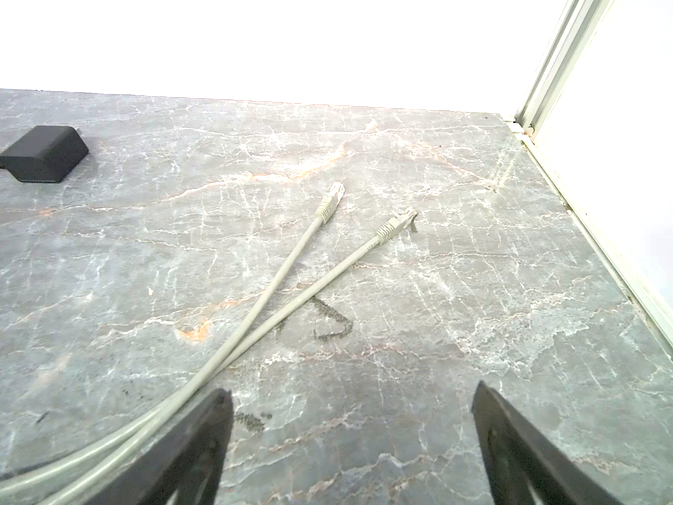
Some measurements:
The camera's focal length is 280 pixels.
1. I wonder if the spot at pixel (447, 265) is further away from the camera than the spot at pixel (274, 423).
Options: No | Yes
Yes
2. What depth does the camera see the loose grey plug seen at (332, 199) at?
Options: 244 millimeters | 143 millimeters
244 millimeters
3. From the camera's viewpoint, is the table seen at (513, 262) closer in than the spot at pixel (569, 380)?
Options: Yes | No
No
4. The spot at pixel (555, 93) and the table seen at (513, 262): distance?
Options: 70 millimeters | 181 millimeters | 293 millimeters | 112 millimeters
293 millimeters
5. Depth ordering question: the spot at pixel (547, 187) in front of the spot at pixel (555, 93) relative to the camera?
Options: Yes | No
Yes
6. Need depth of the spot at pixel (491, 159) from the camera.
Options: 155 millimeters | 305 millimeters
305 millimeters
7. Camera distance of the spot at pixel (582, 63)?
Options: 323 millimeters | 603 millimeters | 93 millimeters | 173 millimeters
323 millimeters
